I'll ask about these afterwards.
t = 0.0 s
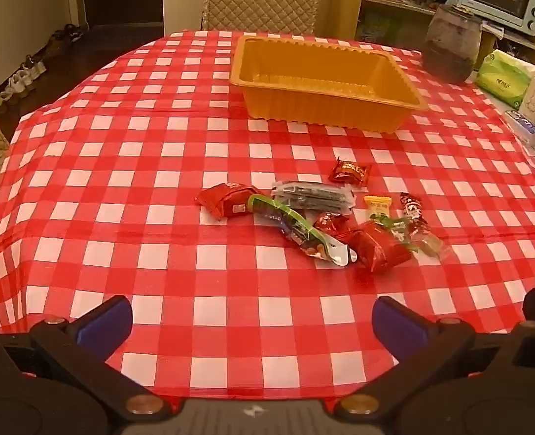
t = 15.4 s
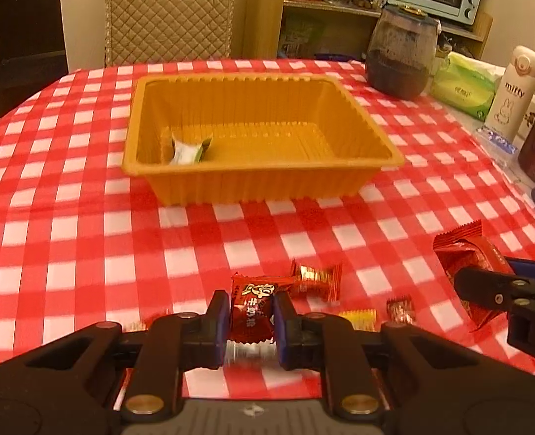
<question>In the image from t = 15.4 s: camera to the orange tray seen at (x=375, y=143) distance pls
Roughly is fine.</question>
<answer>roughly 39 cm</answer>
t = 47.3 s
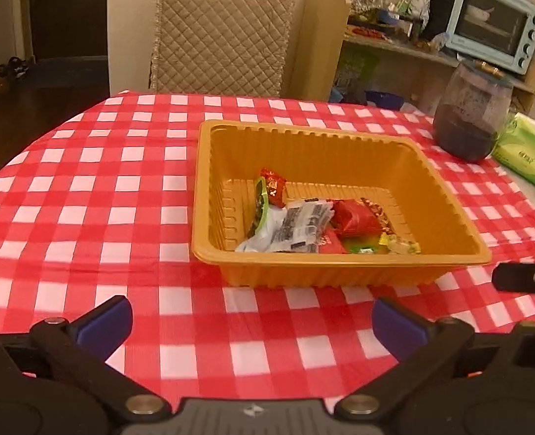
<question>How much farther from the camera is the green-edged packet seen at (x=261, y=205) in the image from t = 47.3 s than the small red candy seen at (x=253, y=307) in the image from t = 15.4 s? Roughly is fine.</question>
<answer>23 cm</answer>
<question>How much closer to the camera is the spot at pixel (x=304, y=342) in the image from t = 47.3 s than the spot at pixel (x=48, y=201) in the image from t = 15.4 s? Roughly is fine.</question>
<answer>5 cm</answer>
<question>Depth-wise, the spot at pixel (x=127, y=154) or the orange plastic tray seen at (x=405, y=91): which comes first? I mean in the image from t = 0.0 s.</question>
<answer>the spot at pixel (x=127, y=154)</answer>
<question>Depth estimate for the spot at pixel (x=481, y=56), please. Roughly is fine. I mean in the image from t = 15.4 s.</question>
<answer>roughly 124 cm</answer>
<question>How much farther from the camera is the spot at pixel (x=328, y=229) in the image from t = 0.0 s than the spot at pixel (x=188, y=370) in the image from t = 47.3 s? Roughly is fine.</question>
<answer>11 cm</answer>
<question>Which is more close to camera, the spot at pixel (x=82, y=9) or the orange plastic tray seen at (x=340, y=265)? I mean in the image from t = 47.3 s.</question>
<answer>the orange plastic tray seen at (x=340, y=265)</answer>
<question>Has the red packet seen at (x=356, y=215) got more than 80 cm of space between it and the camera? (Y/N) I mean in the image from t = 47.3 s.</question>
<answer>N</answer>
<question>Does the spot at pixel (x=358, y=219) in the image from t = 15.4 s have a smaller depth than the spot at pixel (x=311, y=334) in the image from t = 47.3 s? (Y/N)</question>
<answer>N</answer>
